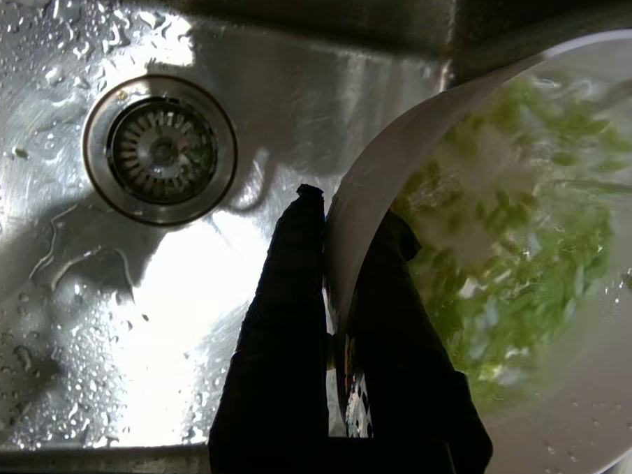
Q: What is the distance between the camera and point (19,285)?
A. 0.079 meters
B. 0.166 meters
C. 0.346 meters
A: C.
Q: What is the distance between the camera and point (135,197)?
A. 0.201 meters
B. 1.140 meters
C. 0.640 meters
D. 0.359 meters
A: D.
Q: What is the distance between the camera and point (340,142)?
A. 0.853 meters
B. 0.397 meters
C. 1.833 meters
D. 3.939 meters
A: B.
